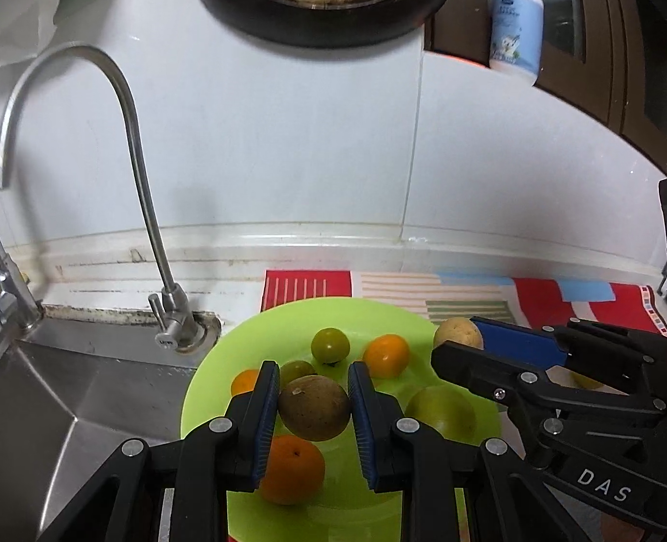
nearest to cam (point column 316, row 164|point column 442, row 446): point column 442, row 446
direct distance point column 170, row 166–point column 426, row 145: 25.9 centimetres
camera-to-point column 240, row 208 distance: 29.4 centimetres
camera depth of point column 426, row 145: 26.5 centimetres
depth reading for point column 112, row 333: 25.4 centimetres
camera depth of point column 170, row 166: 26.0 centimetres
direct distance point column 80, row 175–point column 112, row 333: 19.5 centimetres
